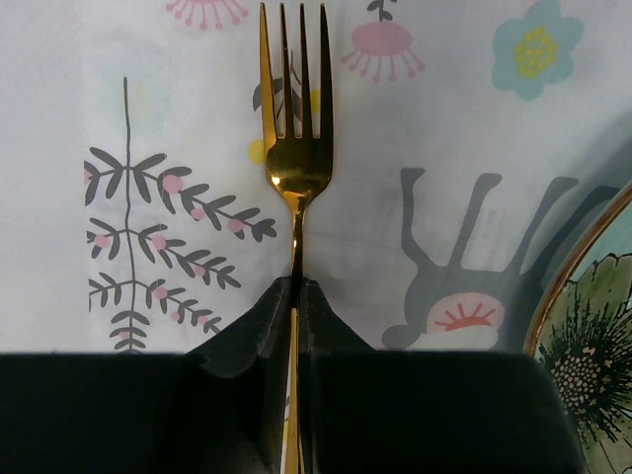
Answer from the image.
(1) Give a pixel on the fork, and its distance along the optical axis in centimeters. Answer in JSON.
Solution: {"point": [296, 168], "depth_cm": 12.9}
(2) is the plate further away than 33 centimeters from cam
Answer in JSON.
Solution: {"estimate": false}
